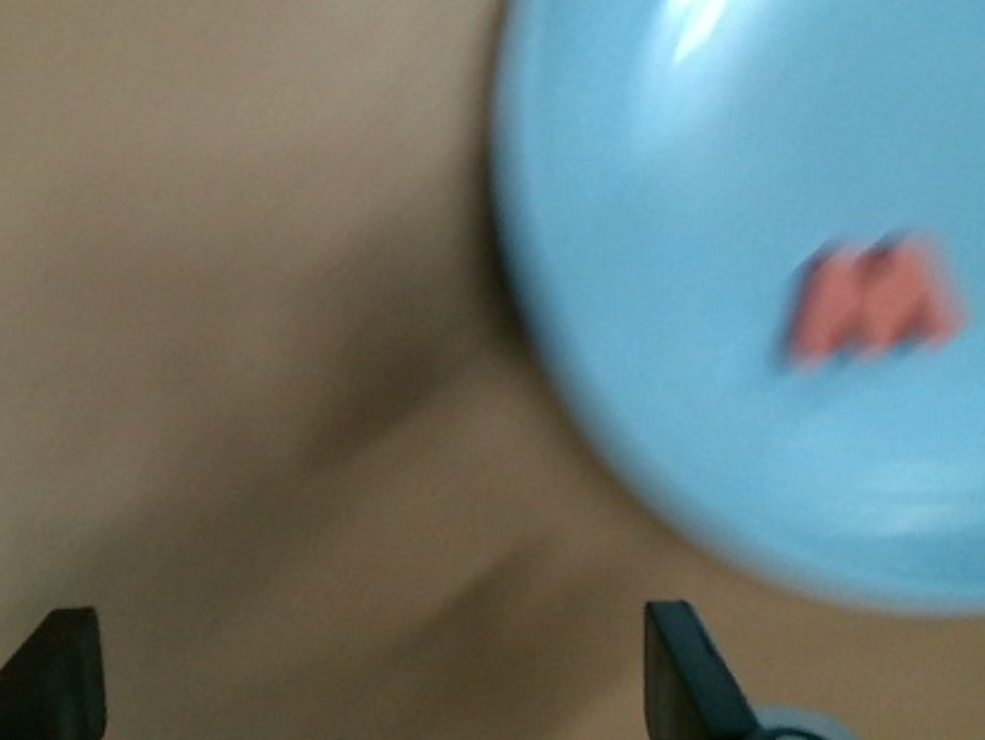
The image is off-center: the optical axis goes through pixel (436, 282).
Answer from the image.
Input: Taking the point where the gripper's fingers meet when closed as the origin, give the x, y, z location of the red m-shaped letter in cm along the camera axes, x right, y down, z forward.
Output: (10.4, -5.6, 3.2)
